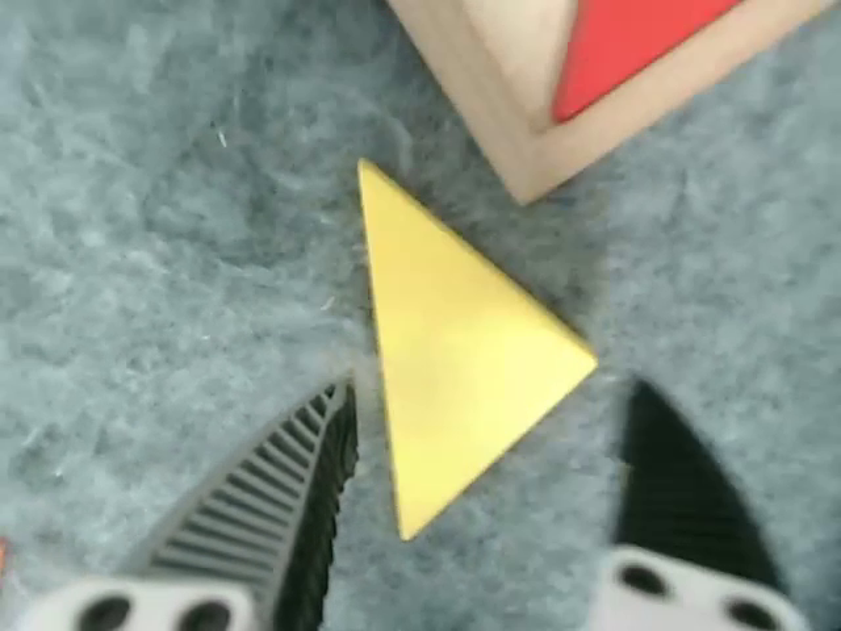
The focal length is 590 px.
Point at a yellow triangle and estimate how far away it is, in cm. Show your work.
Position in the image: (477, 360)
Endpoints: (379, 350), (568, 329)
Span in the image = √((568 − 379)² + (350 − 329)²) = 190 px
Actual span ≈ 4.2 cm
Depth = focal length × actual span / span in the image = 590 × 4.2 / 190 = 13.0 cm
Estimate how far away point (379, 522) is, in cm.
15.9
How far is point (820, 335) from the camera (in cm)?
14.1
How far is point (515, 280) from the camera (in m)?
0.135
